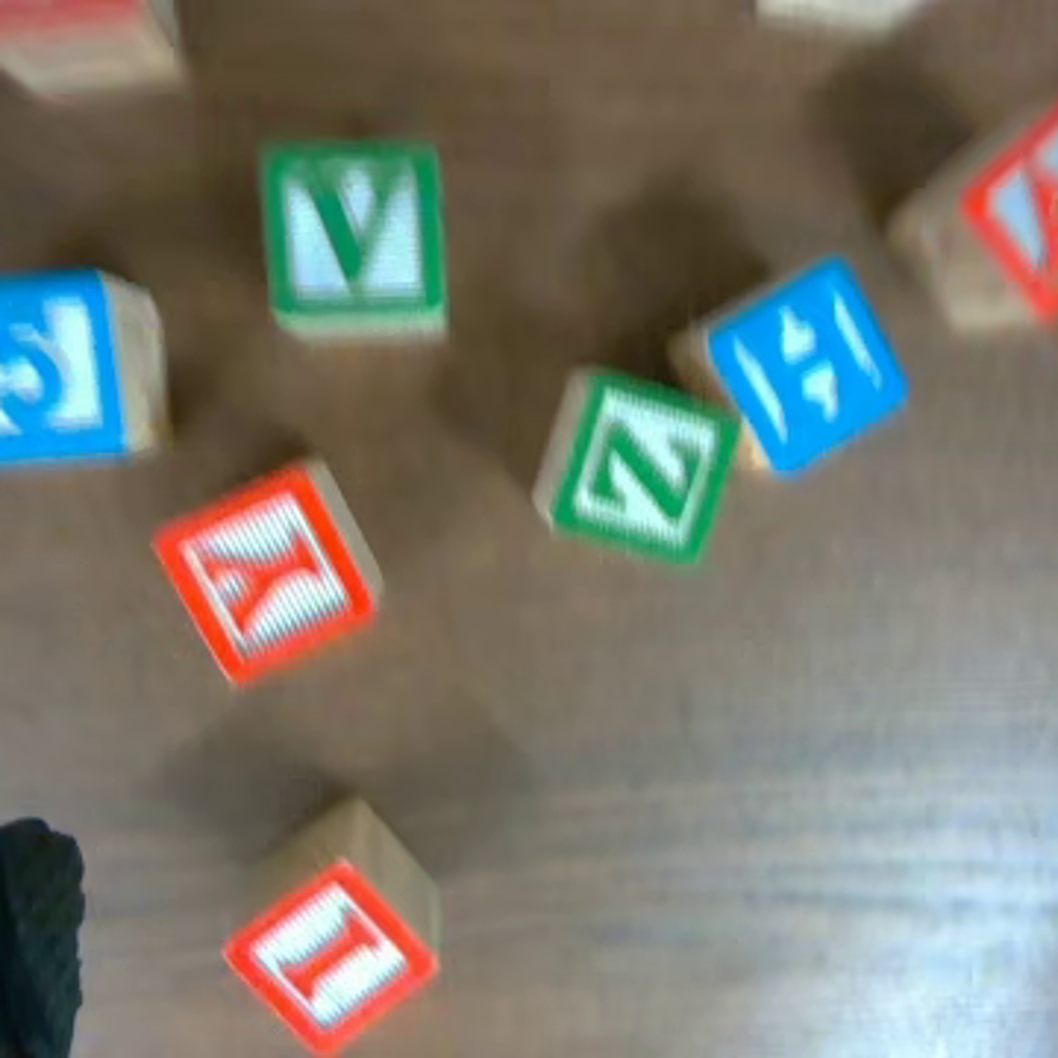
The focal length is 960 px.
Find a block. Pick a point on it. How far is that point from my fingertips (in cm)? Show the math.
Where the fingertips would meet: pixel (541, 868), depth ~ 9.5 cm
Block: pixel (42, 339), depth ~ 16.2 cm
Ahead = object depth - fingertip depth = 16.2 - 9.5 = 6.7 cm
Right of the fingertips ~ -8.6 cm
Down from the fingertips ~ -6.6 cm
Distance = sqrt(ahead**2 + right**2 + down**2) = sqrt(6.7**2 + (-8.6)**2 + (-6.6)**2) = 12.7 cm
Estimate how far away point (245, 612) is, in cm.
17.2
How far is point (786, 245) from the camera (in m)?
0.205
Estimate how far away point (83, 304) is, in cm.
16.2
